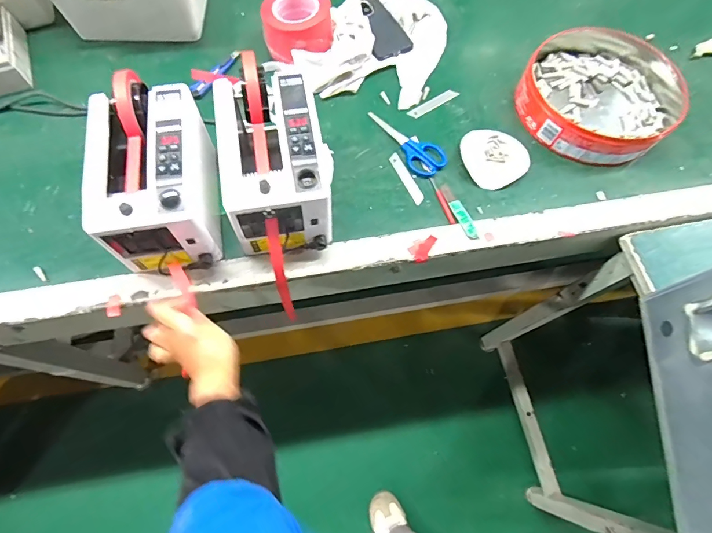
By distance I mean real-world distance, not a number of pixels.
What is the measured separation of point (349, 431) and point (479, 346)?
1.573ft

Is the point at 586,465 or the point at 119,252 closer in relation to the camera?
the point at 119,252

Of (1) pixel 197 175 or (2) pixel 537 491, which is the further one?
(2) pixel 537 491

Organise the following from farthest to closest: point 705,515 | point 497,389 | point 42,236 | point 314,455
1. point 497,389
2. point 314,455
3. point 42,236
4. point 705,515

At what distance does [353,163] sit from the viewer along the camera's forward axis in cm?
67.2

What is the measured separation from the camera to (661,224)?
2.224 ft

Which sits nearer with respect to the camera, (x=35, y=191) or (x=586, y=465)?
(x=35, y=191)

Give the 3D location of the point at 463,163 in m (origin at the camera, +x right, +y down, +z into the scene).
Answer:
(0.173, -0.170, 0.670)

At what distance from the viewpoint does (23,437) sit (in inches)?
44.31

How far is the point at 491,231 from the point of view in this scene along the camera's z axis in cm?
63.3

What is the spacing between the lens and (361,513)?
110.4 centimetres

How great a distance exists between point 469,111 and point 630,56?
31.2 cm

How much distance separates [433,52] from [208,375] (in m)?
0.68

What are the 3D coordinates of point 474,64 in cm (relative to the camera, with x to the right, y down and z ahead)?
(22.1, -38.2, 76.9)

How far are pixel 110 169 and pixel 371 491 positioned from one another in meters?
1.04

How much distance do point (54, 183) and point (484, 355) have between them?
1.18 metres

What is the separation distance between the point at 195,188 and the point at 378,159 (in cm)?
30.9

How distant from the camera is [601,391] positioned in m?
1.29

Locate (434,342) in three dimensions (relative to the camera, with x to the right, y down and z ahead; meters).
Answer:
(0.242, 0.239, 1.301)

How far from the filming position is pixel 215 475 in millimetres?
357

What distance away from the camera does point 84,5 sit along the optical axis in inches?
25.54

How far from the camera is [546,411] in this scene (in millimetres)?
1285

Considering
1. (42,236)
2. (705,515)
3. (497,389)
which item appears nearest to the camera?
(705,515)
